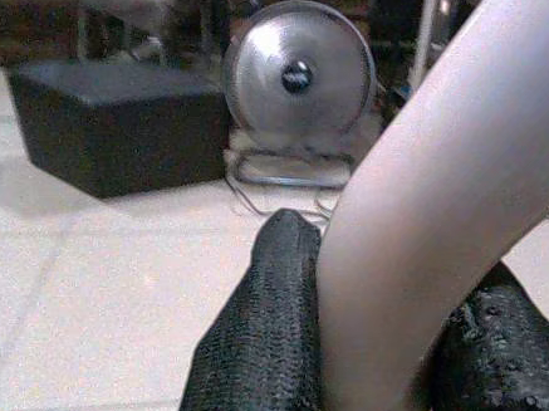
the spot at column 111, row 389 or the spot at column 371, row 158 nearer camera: spot at column 371, row 158
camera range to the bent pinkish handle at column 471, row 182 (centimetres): 5.9
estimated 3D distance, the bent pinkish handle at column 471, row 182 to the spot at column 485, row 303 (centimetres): 1.6
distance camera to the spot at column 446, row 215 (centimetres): 6.0
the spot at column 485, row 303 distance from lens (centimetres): 6.4
